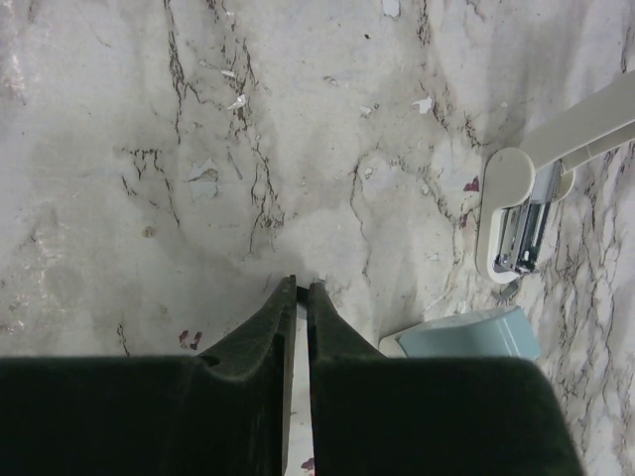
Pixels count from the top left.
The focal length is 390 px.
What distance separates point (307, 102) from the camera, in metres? 0.14 metres.
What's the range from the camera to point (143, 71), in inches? 5 inches.
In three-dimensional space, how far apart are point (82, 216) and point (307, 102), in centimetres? 9 centimetres.
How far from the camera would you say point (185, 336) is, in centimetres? 15 centimetres.
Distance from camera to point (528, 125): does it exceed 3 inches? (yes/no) Yes.
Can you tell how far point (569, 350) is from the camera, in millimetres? 241 millimetres.
